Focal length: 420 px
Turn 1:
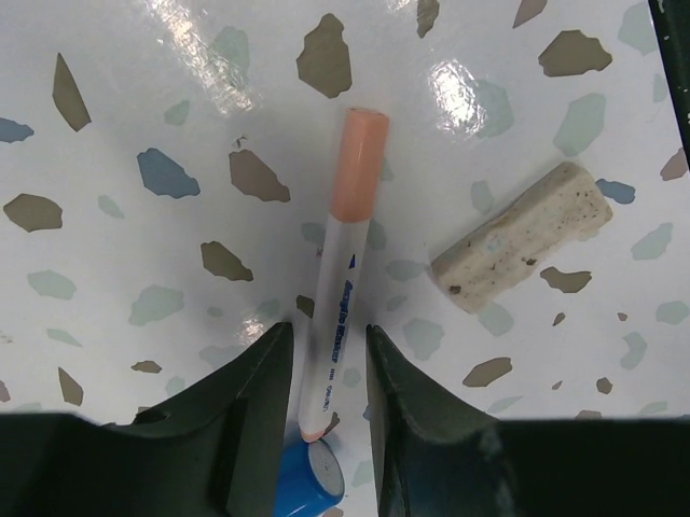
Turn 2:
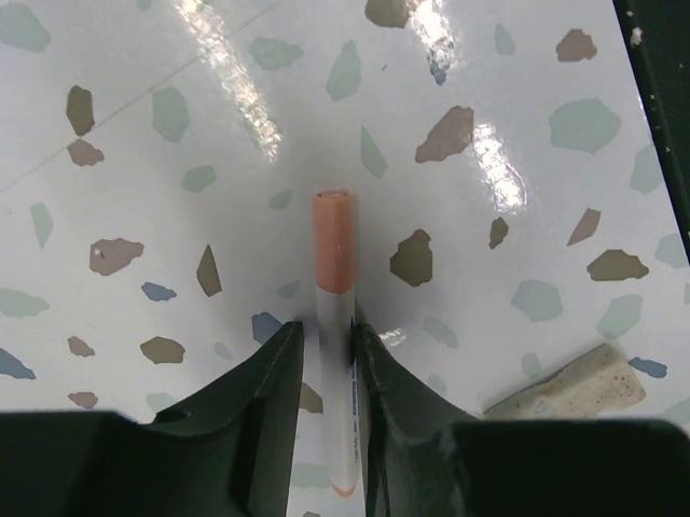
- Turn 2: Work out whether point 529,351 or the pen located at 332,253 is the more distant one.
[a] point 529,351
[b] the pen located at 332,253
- a
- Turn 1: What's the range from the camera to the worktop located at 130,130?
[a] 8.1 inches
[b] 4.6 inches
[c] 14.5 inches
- b
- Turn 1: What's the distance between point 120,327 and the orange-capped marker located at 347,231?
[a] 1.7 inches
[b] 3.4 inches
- b
